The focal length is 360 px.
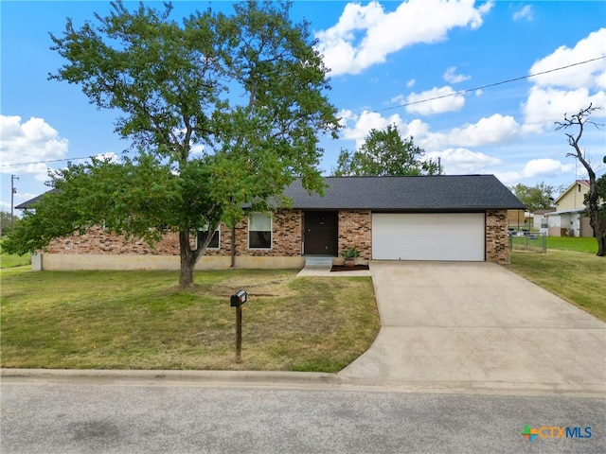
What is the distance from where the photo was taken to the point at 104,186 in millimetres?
7680

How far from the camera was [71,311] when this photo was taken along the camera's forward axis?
8.68 meters

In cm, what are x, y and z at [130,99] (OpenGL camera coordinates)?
(-478, 353, -1002)

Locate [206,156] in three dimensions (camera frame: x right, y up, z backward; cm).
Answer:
(-251, 184, -944)

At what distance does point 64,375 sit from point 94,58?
7.94 metres

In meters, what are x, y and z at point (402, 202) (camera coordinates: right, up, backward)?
(4.23, 1.02, -15.32)

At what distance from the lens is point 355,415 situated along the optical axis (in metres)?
3.88

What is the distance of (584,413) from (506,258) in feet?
38.7

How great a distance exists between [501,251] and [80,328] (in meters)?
14.6

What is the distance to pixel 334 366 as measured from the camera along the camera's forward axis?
203 inches

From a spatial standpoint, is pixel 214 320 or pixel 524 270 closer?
pixel 214 320

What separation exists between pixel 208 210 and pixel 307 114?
3869 mm

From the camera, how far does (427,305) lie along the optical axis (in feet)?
28.5

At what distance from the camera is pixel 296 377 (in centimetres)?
480

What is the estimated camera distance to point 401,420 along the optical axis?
12.4 feet

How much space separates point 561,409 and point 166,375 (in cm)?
484

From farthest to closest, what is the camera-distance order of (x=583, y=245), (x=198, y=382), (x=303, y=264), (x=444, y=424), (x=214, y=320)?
(x=583, y=245) > (x=303, y=264) > (x=214, y=320) > (x=198, y=382) > (x=444, y=424)

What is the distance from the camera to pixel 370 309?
8414 mm

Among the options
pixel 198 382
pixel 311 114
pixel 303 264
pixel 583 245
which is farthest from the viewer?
pixel 583 245

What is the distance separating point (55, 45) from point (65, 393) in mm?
9166

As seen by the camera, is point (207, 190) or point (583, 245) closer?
point (207, 190)

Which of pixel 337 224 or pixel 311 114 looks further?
pixel 337 224

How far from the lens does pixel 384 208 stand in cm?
1505
